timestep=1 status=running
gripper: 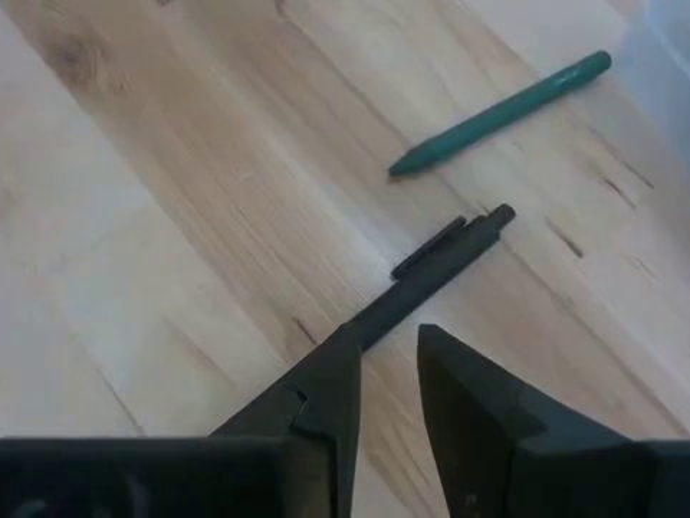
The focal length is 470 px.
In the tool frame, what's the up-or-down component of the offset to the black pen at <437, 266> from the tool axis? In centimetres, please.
0.4 centimeters up
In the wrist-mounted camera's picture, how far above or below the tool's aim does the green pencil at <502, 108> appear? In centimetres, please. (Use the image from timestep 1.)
4.9 centimeters up
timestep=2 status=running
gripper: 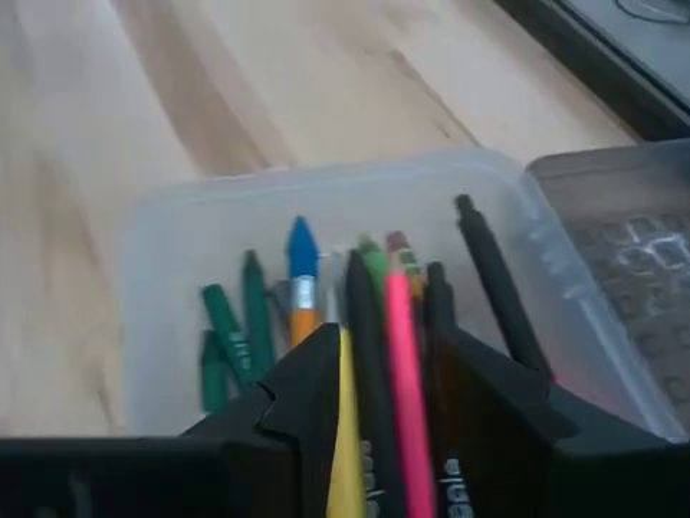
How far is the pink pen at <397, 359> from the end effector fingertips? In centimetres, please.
2.2 centimeters
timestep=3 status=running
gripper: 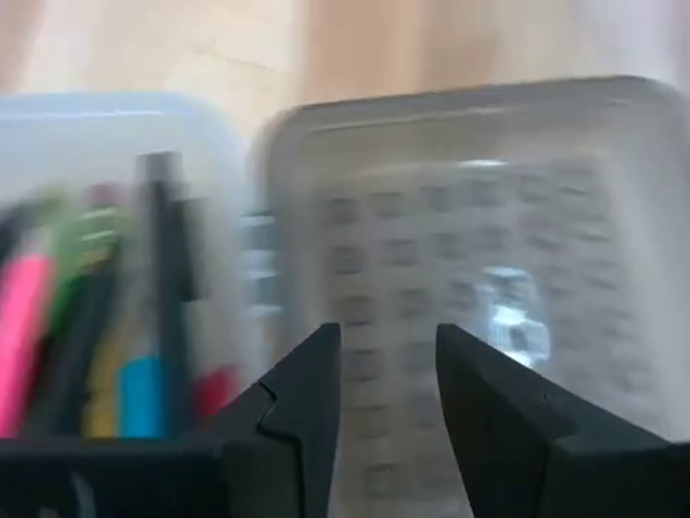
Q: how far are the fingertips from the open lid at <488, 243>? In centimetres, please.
7.9 centimeters
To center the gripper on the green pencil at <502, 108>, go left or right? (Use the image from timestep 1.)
right
